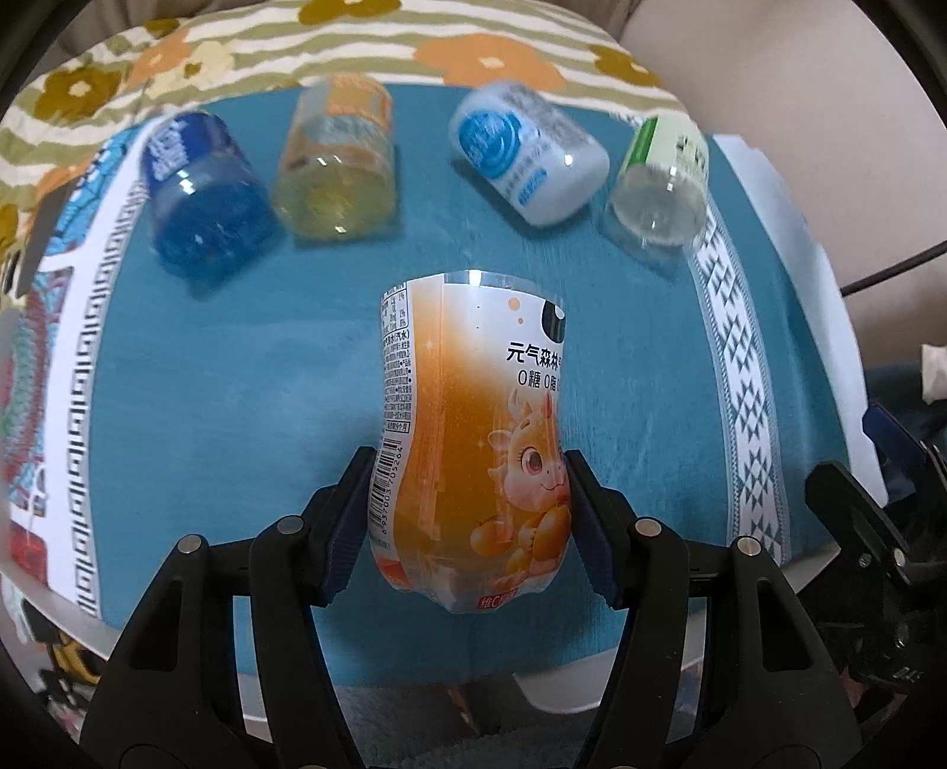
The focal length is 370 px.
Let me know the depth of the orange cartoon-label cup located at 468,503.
7.5 cm, roughly.
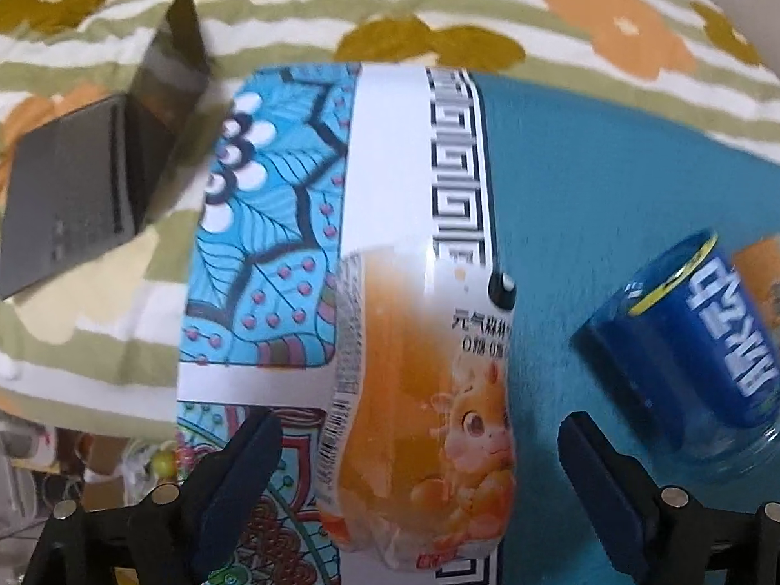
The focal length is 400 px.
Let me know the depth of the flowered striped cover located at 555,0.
47.9 cm, roughly.
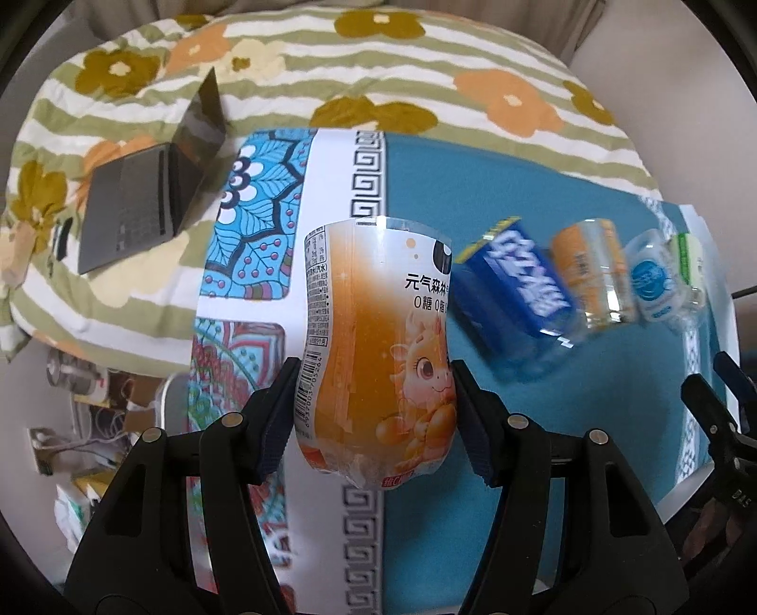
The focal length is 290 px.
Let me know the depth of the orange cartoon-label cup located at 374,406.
7.4 cm, roughly.
